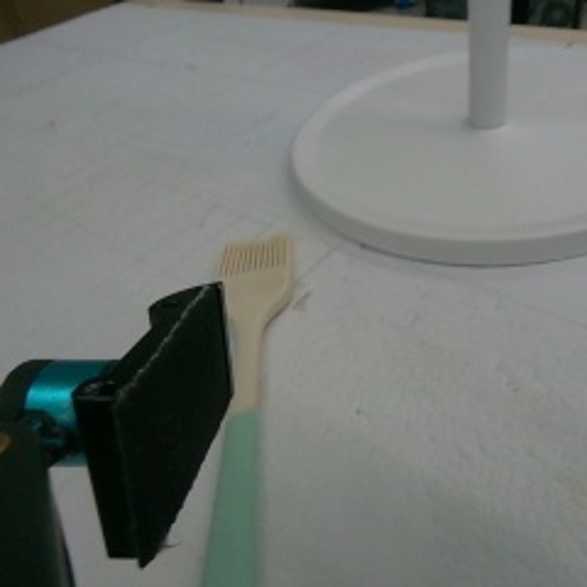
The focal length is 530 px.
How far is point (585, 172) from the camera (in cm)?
22.7
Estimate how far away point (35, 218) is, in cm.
28.9
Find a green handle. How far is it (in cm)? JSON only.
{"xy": [231, 556], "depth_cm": 13.7}
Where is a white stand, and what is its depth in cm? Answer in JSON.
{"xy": [536, 179], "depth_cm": 22.8}
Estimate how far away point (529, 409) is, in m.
0.158
